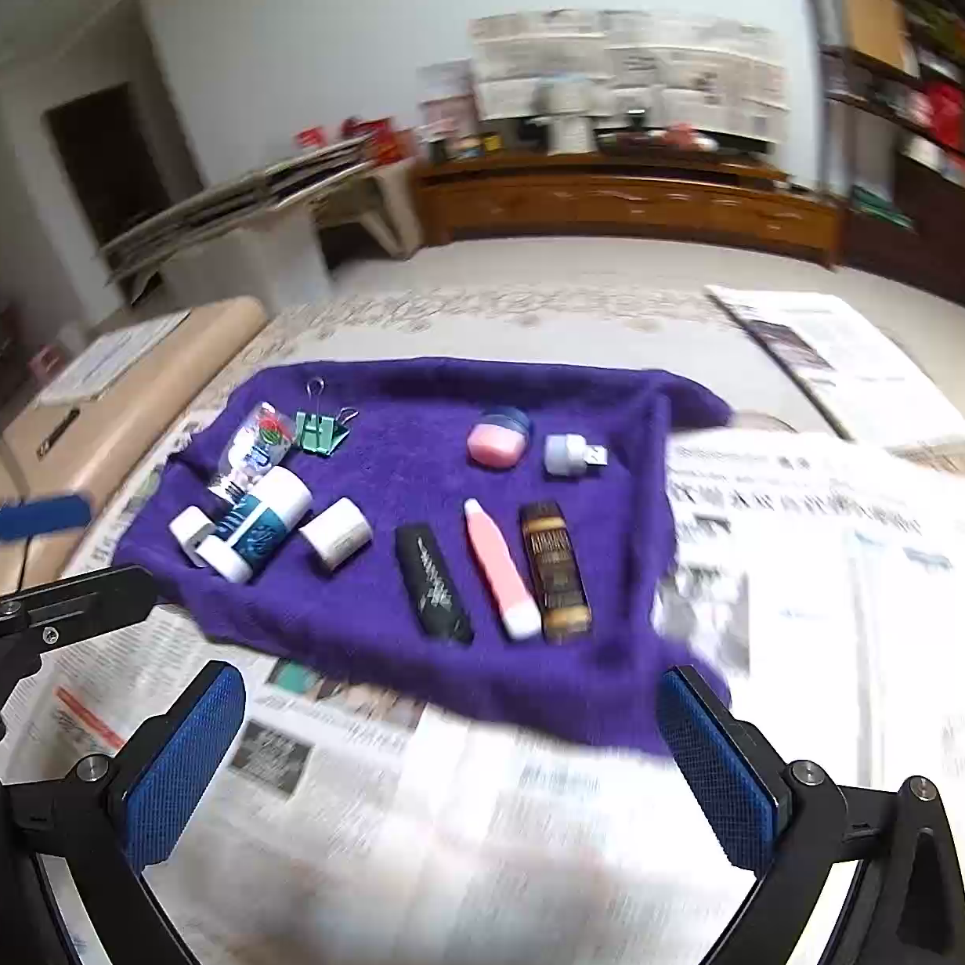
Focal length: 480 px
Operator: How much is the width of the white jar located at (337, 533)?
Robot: Maybe 3.4 centimeters.
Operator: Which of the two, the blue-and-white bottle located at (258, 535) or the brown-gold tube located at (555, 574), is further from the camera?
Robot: The blue-and-white bottle sits farther back.
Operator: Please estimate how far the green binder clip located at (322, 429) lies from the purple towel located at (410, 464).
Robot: Close to 7.8 centimeters.
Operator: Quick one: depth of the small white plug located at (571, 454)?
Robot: Depth: 26.8 centimeters.
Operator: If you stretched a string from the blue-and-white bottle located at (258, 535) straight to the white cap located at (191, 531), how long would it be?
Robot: About 5.7 centimeters, straight-line.
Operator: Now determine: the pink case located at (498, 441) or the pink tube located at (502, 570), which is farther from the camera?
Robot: The pink case, it's more distant.
